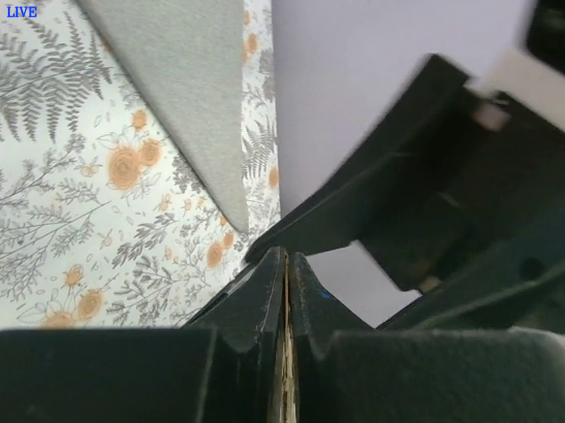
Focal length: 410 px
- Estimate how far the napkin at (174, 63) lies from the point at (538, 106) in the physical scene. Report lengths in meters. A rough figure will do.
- ~0.40 meters
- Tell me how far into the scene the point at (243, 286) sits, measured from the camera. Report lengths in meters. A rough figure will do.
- ~0.10 meters
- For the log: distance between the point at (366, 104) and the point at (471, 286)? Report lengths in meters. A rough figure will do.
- ~0.61 meters
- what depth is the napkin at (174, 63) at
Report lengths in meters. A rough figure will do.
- ~0.47 meters
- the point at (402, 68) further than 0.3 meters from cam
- yes
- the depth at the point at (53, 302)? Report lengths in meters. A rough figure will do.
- ~0.37 meters
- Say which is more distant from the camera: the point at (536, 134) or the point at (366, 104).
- the point at (366, 104)
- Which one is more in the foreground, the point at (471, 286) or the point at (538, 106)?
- the point at (471, 286)
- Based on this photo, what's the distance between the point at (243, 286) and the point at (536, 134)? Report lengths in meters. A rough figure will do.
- ~0.13 meters
